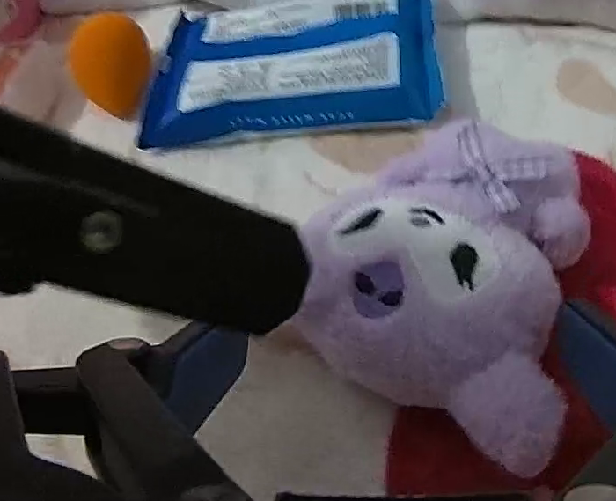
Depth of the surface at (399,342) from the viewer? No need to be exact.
Approx. 16 centimeters.

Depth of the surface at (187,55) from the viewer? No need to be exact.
Approx. 29 centimeters.

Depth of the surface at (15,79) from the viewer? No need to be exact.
Approx. 28 centimeters.

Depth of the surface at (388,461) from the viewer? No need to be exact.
Approx. 17 centimeters.

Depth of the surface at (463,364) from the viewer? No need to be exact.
Approx. 15 centimeters.

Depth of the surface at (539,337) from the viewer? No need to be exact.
Approx. 15 centimeters.

